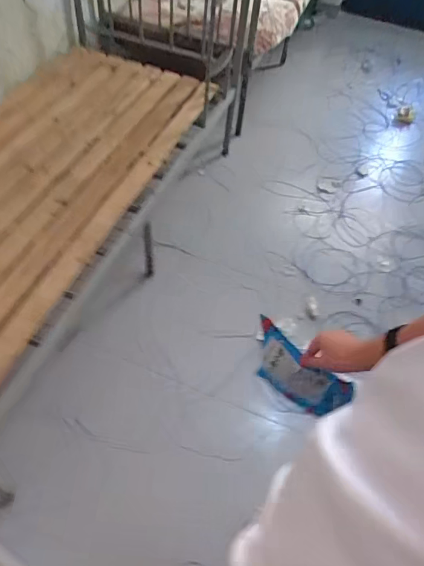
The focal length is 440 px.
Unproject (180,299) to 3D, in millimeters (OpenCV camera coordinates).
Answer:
(-138, 72, 1922)

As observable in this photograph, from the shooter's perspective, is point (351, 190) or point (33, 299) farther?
point (351, 190)

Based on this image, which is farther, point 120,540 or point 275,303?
point 275,303

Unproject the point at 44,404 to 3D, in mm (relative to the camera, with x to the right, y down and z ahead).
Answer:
(-547, 398, 1442)

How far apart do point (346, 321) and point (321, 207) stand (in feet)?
2.52

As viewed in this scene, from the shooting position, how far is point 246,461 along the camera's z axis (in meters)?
1.48

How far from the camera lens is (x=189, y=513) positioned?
142.5cm

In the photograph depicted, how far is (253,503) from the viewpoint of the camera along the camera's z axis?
4.708 feet

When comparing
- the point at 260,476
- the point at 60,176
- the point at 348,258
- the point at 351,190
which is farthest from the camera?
the point at 351,190

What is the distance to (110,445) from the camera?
142.6cm

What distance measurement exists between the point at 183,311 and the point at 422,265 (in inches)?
53.78

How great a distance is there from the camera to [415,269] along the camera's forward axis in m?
2.34

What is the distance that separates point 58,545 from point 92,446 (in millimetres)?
285

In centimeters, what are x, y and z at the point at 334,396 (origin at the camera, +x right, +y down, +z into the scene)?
(25.1, 23.3, 90.0)

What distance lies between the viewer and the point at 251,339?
6.282 feet

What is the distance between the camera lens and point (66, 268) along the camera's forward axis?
1501 millimetres

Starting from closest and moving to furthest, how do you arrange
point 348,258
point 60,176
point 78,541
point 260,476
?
point 78,541 → point 260,476 → point 60,176 → point 348,258

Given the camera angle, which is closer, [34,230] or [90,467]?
[90,467]

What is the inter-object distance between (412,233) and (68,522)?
2257 millimetres

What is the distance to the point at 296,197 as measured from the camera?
98.38 inches

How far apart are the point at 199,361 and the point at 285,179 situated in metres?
1.31

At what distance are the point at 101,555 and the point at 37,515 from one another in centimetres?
22.7

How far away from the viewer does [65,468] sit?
1.39 metres
